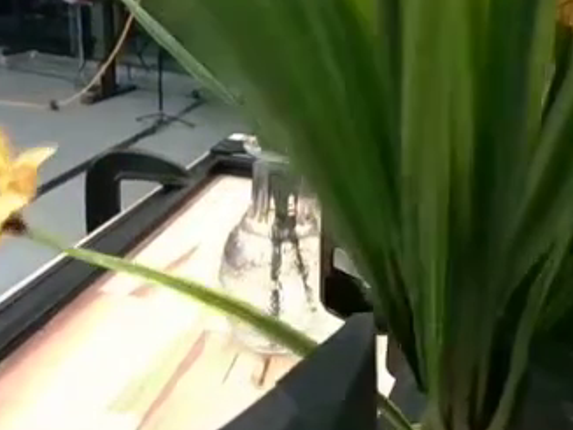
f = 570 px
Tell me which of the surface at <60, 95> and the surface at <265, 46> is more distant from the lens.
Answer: My answer is the surface at <60, 95>.
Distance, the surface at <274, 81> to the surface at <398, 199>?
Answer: Somewhere around 24 mm.
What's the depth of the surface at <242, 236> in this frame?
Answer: Its depth is about 358 mm.
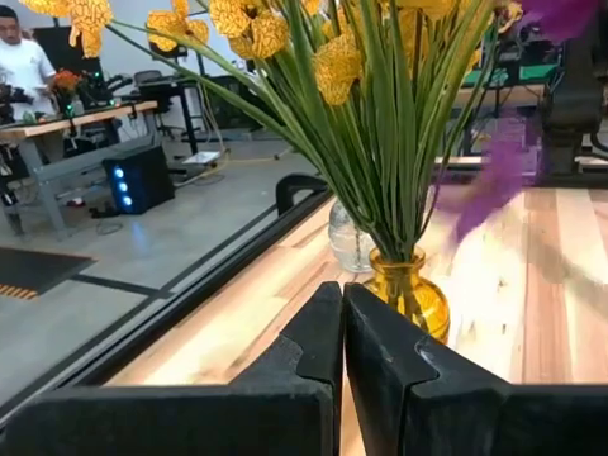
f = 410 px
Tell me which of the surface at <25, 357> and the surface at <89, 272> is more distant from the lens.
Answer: My answer is the surface at <89, 272>.
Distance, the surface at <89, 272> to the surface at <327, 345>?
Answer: Somewhere around 2752 mm.
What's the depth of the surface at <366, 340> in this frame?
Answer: Its depth is about 78 mm.
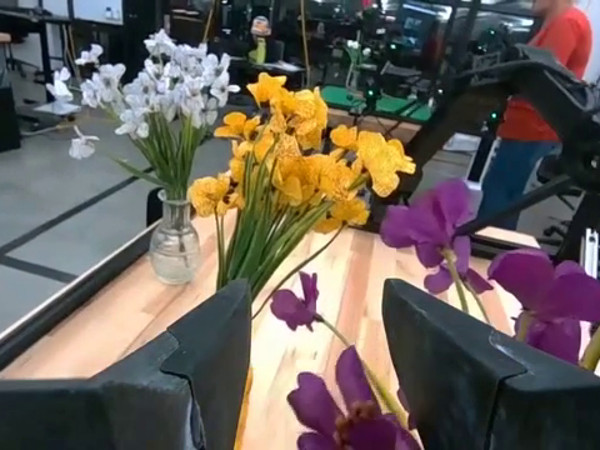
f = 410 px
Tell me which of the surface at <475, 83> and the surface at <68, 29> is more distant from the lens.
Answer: My answer is the surface at <68, 29>.
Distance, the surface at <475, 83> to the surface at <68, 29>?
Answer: Somewhere around 4737 mm.
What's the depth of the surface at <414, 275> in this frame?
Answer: Its depth is about 717 mm.
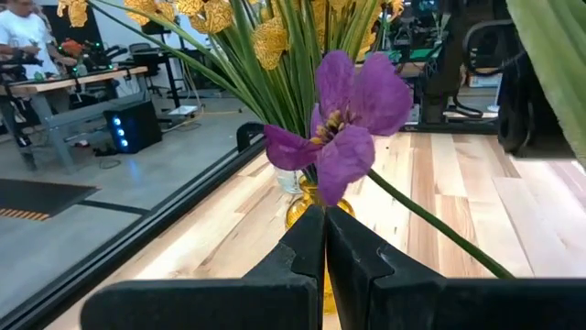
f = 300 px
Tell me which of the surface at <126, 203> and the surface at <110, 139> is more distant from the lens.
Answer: My answer is the surface at <110, 139>.
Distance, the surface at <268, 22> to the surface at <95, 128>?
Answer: Somewhere around 3664 mm.
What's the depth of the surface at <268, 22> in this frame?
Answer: Its depth is about 176 mm.
